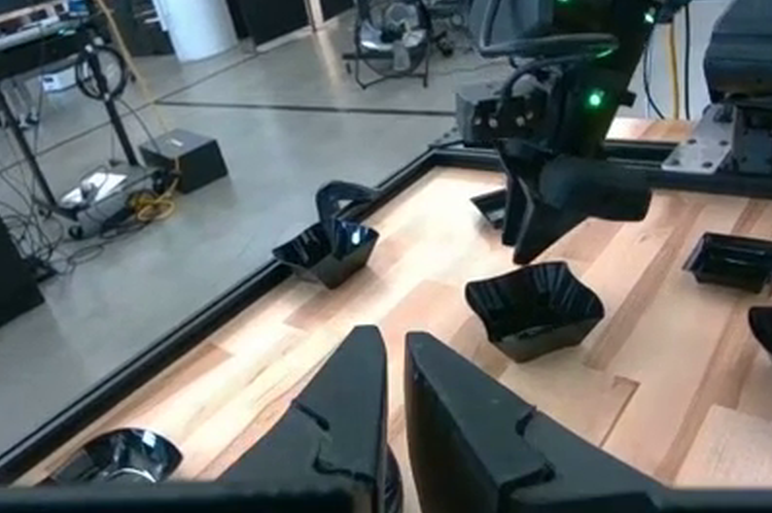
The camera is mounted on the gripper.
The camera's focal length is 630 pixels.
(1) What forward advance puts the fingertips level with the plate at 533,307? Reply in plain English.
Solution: Roughly 35.4 centimeters.
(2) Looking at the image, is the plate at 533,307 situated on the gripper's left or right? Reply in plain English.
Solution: From what I can see, right.
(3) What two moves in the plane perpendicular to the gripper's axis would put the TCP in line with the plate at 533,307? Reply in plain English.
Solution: Shift 14.1 centimeters right and 15.9 centimeters down.
